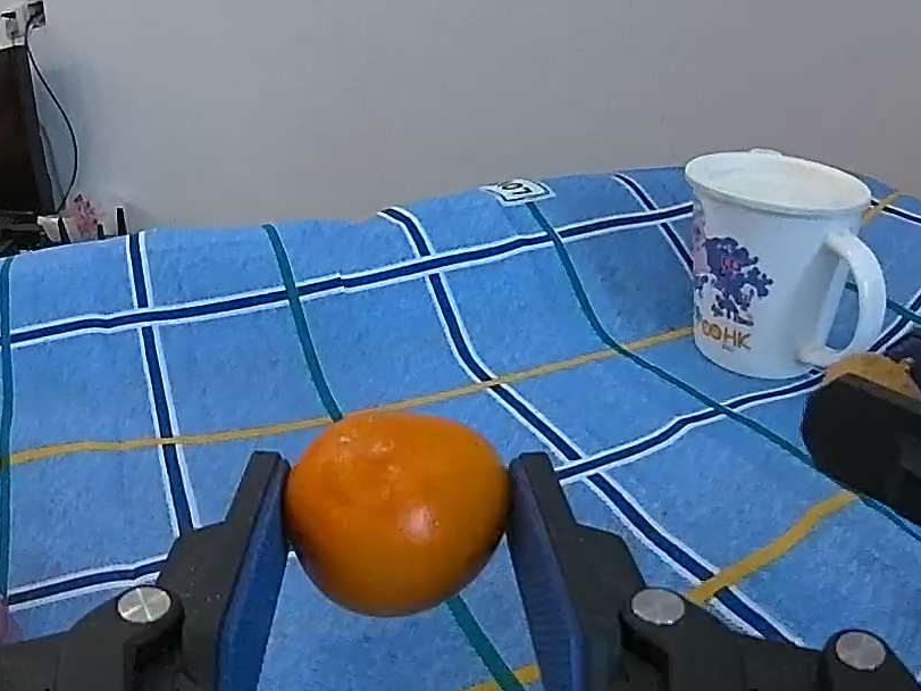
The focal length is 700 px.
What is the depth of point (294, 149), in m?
1.47
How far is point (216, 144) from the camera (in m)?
1.53
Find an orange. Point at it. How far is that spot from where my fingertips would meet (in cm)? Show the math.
Where the fingertips would meet: pixel (393, 474), depth ≈ 13.1 cm
Orange: pixel (395, 501), depth ≈ 10.0 cm
Forward = object depth - fingertip depth = 10.0 - 13.1 = -3.1 cm
Right of the fingertips ≈ 0.0 cm
Down from the fingertips ≈ -0.4 cm
Straight-line distance = √(forward² + right² + down²) = √((-3.1)² + 0.0² + (-0.4)²) = 3.1 cm
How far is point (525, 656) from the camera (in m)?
0.18
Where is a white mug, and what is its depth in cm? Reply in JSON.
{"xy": [773, 250], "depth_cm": 28.5}
